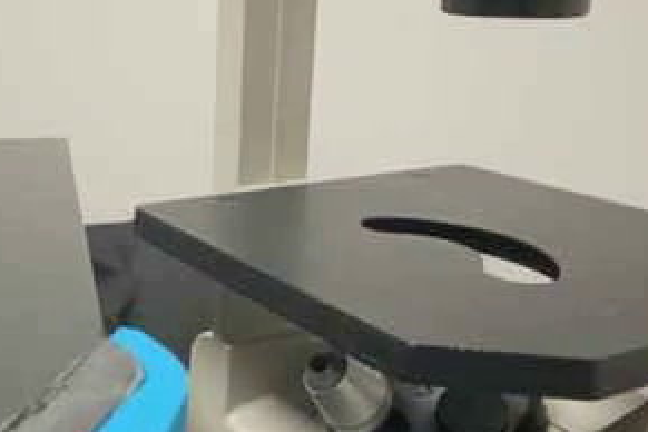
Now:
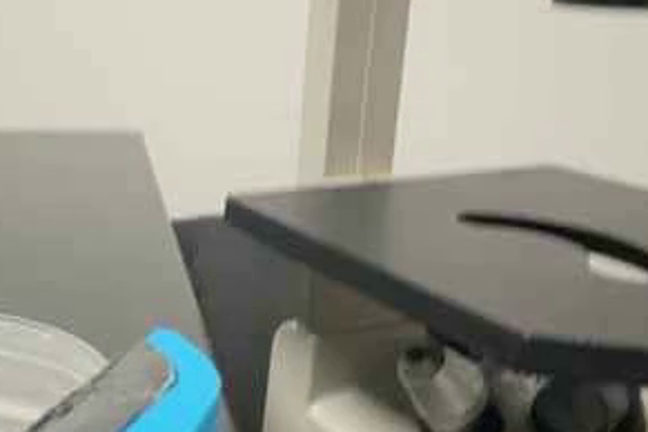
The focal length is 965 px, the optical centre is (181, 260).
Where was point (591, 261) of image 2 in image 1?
[485, 265]
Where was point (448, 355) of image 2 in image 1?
[351, 362]
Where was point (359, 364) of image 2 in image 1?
[270, 372]
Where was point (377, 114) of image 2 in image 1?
[288, 120]
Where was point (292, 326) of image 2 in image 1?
[208, 335]
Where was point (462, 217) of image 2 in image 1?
[364, 222]
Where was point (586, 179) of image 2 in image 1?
[494, 179]
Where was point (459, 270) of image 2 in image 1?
[355, 279]
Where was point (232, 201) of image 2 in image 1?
[142, 213]
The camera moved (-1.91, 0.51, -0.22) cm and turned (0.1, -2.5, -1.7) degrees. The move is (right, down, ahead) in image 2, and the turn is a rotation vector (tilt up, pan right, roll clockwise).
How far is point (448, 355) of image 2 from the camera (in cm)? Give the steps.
Match in image 1: (351, 362)
Lens distortion: small
With the camera's turn undone = (351, 362) rotated by (-0.1, 2.5, 1.7) degrees = (392, 370)
Shift in x = 392 - 448 = -56 px
Pixels from centre = 392 - 181 = 211 px
Depth = (focal length · move right - pixels from centre · move ahead) / shift = (965 · (-1.91) - 211 · (-0.22)) / (-56) = (-1843.15 - (-46.42)) / (-56) = -1796.73 / (-56) = 32.1 cm
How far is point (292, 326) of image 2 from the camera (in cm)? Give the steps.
Match in image 1: (208, 335)
Lens distortion: small
With the camera's turn undone = (208, 335) rotated by (-0.1, 2.5, 1.7) degrees = (248, 338)
Shift in x = 248 - 292 = -44 px
Pixels from centre = 248 - 181 = 67 px
Depth = (focal length · move right - pixels from centre · move ahead) / shift = (965 · (-1.91) - 67 · (-0.22)) / (-44) = (-1843.15 - (-14.74)) / (-44) = -1828.41 / (-44) = 41.6 cm
